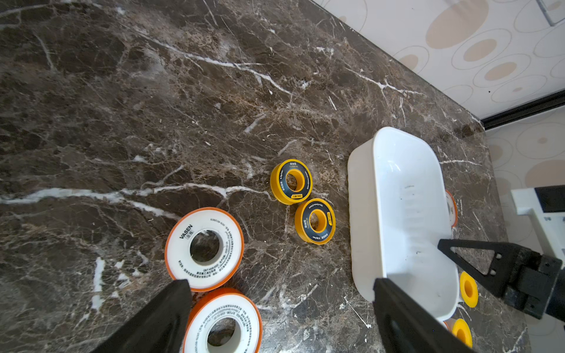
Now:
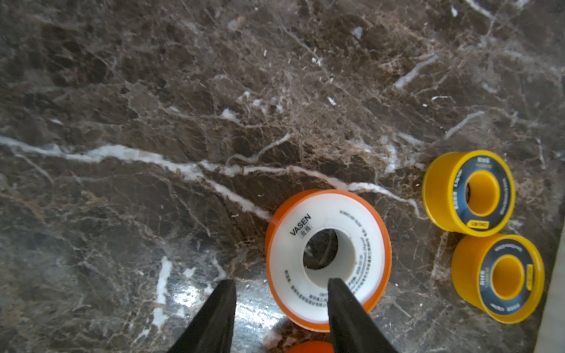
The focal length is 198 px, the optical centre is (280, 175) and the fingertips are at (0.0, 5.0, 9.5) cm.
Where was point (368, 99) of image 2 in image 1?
[230, 140]
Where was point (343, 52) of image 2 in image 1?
[211, 116]
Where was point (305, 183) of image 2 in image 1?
[197, 192]
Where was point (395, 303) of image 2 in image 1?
[266, 252]
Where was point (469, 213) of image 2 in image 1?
[291, 191]
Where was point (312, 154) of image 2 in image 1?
[200, 174]
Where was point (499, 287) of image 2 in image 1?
[315, 227]
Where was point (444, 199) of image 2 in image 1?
[276, 186]
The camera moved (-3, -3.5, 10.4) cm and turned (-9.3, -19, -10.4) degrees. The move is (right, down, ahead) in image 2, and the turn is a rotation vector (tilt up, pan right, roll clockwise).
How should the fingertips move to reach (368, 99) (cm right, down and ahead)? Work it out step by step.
Same point in image 1: (230, 140)
Lens distortion: small
Corrected for the turn = (230, 140) rotated by (9.3, 19, 10.4) degrees = (306, 104)
Disparity in x = 306 − 368 = -62 px
Pixels from centre = 306 − 280 = 26 px
Depth = (focal length × move right − pixels from centre × move ahead) ÷ disparity = (198 × (-3) − 26 × 10.4) ÷ (-62) = (-594 − 270.4) ÷ (-62) = -864.4 ÷ (-62) = 13.9 cm
Right of the camera ≈ 6.2 cm
Down from the camera ≈ -5.0 cm
From the fingertips = (right, down, depth) − fingertips = (6.2, -5.0, 13.9) − (0.0, 5.0, 9.5) = (6.2, -10.0, 4.4) cm
If I closed now, would that point be between the fingertips? no
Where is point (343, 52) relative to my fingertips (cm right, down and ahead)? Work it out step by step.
Same point in image 1: (211, 116)
Lens distortion: small
Corrected for the turn = (211, 116) rotated by (9.3, 19, 10.4) degrees = (292, 77)
Disparity in x = 292 − 343 = -51 px
Pixels from centre = 292 − 280 = 12 px
Depth = (focal length × move right − pixels from centre × move ahead) ÷ disparity = (198 × (-3) − 12 × 10.4) ÷ (-51) = (-594 − 124.8) ÷ (-51) = -718.8 ÷ (-51) = 14.1 cm
Right of the camera ≈ 4.5 cm
Down from the camera ≈ -8.2 cm
From the fingertips = (right, down, depth) − fingertips = (4.5, -8.2, 14.1) − (0.0, 5.0, 9.5) = (4.5, -13.2, 4.6) cm
If I closed now, would that point be between the fingertips? no
